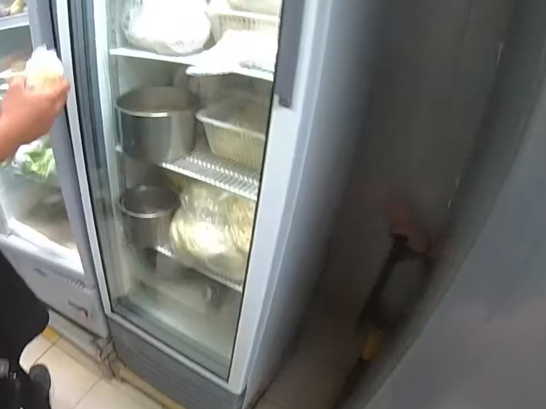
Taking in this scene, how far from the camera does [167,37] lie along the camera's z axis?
2.236 feet

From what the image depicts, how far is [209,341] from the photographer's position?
1047 mm

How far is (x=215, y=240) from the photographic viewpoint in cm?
86.1

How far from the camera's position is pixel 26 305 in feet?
2.309

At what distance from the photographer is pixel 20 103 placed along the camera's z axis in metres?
0.462

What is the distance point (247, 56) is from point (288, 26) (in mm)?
203

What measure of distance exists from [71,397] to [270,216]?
4.233 feet

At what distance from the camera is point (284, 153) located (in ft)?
1.953

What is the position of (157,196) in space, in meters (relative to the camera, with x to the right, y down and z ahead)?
(-0.313, -0.026, 1.023)

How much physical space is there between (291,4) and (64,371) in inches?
61.62

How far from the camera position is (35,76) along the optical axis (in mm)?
500

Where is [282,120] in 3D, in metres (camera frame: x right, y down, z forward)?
(0.017, -0.125, 0.566)

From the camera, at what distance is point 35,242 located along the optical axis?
122.9cm

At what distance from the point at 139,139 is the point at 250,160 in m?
0.253

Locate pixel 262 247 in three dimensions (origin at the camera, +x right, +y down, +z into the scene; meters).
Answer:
(-0.019, 0.079, 0.710)

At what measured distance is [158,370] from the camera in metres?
1.192
